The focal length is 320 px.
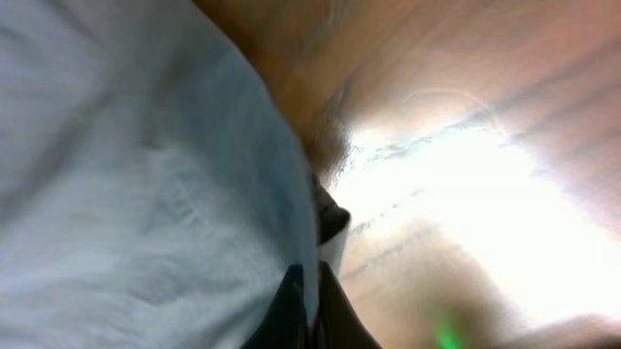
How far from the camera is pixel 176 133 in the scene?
0.130 meters

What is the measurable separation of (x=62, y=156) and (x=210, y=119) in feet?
0.249

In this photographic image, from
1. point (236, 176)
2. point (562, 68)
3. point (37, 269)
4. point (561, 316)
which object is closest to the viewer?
point (562, 68)

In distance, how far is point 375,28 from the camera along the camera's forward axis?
10.4 cm

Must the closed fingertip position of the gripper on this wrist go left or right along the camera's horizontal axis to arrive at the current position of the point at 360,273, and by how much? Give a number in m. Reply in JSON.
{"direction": "right", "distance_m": 0.027}

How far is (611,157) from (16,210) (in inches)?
10.53

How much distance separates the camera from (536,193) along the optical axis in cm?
12.6

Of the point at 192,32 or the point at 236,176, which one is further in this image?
the point at 236,176

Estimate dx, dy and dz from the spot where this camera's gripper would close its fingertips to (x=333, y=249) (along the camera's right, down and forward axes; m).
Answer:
(0.013, 0.002, 0.059)

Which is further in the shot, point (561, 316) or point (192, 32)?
point (561, 316)

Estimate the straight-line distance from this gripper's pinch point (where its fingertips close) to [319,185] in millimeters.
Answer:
52

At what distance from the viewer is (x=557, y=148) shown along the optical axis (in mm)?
116

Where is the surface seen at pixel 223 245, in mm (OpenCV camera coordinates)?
(-42, 36, 156)

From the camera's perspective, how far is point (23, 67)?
4.86 inches

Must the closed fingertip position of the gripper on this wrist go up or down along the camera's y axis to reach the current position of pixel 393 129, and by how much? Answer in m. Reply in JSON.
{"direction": "up", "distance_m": 0.052}

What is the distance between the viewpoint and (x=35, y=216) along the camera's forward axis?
0.161 metres

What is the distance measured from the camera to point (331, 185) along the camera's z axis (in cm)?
13.6

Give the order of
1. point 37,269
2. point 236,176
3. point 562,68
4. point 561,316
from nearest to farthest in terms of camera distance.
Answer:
point 562,68, point 236,176, point 561,316, point 37,269

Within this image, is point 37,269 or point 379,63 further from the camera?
point 37,269

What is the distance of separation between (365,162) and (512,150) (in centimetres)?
5.5

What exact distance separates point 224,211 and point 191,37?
0.075 m

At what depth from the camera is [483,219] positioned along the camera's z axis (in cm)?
13.5

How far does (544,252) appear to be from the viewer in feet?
0.458

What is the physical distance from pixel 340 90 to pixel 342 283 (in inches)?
3.99

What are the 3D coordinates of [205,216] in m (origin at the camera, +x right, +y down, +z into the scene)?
(-0.049, 0.021, 0.149)

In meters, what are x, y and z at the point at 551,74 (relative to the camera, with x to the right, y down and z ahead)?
(0.081, -0.033, 0.104)

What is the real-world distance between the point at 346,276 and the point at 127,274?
123 millimetres
